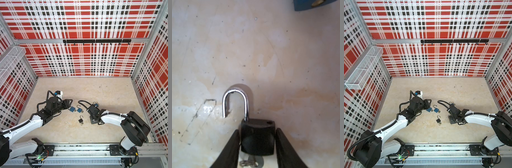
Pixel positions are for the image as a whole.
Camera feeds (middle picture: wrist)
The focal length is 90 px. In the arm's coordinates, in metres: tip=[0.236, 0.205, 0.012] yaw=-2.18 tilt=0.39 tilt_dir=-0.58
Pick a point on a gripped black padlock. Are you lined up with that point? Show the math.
Gripped black padlock: pixel (257, 136)
Where the gripper would land: (255, 135)
Error right in the picture ≈ 0.002 m
Error up in the picture ≈ 0.006 m
Picture right, in the arm's axes = (cos(yaw), sin(yaw)) = (cos(-2.18), sin(-2.18)) = (-0.572, -0.820)
Picture up, in the arm's axes = (-sin(yaw), cos(yaw)) = (0.820, -0.572)
Move = error right * picture right + error up * picture up = 0.002 * (-0.572, -0.820) + 0.006 * (0.820, -0.572) = (0.004, -0.005) m
Target = tip + move = (0.236, 0.205) + (0.004, -0.005) = (0.240, 0.200) m
Distance to move = sqrt(0.004^2 + (-0.005)^2) = 0.006 m
Lined up (within 0.02 m)? 0.006 < 0.02, so yes
